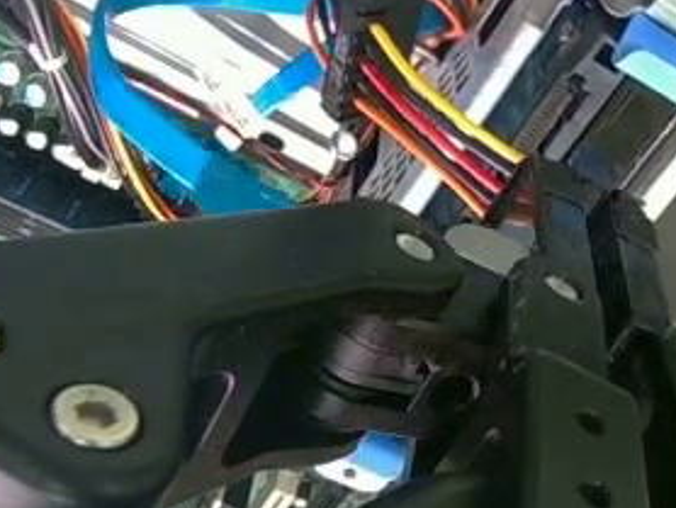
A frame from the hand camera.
Between the spot at pixel (x=526, y=164) and the spot at pixel (x=62, y=27), how much farther out is the latter?
A) 24 millimetres
B) 104 millimetres
C) 50 millimetres
-> B
Distance of the spot at pixel (x=448, y=251) from the lens?
A) 54 millimetres
B) 119 millimetres
-> B
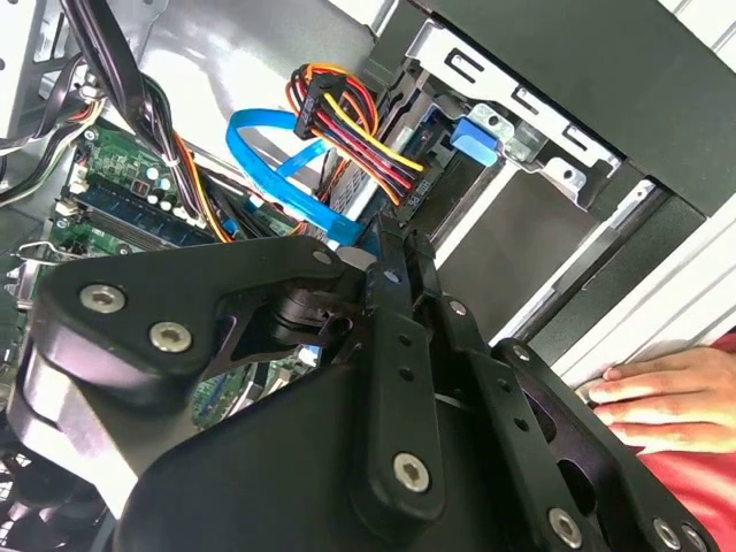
Between the spot at pixel (x=420, y=480) and the spot at pixel (x=240, y=374), how much farther out is the latter?
A) 1225 millimetres
B) 589 millimetres
C) 283 millimetres
-> C
Distance of the spot at pixel (x=335, y=260) from the lens?
A) 69 millimetres
B) 206 millimetres
C) 119 millimetres
-> C
